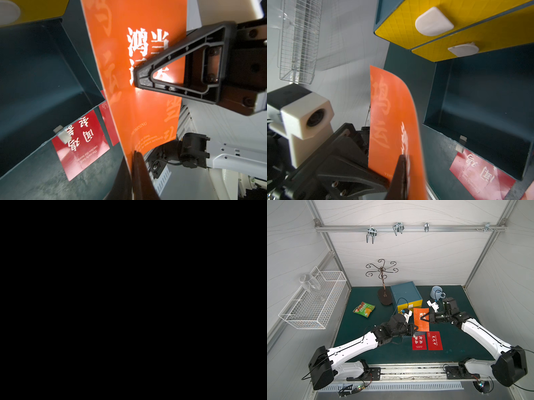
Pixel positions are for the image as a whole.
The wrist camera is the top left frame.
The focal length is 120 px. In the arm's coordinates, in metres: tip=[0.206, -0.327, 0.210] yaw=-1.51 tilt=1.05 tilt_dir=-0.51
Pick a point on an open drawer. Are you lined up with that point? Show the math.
Open drawer: pixel (24, 82)
Where the gripper would land if lowered straight down: (67, 147)
Offset right in the image ≈ -0.089 m
Offset up in the image ≈ 0.103 m
Image right, in the arm's axes = (cos(yaw), sin(yaw)) = (cos(-1.51), sin(-1.51)) = (0.061, -0.998)
Image up, in the arm's axes = (-sin(yaw), cos(yaw)) = (0.998, 0.061)
Move = offset right × image right + offset up × image up = -0.089 × (0.061, -0.998) + 0.103 × (0.998, 0.061) = (0.097, 0.095) m
New position = tip + move = (0.206, -0.327) + (0.097, 0.095) = (0.303, -0.232) m
Length of the move = √(0.097² + 0.095²) = 0.136 m
Lined up (within 0.02 m)? 0.136 ≥ 0.02, so no
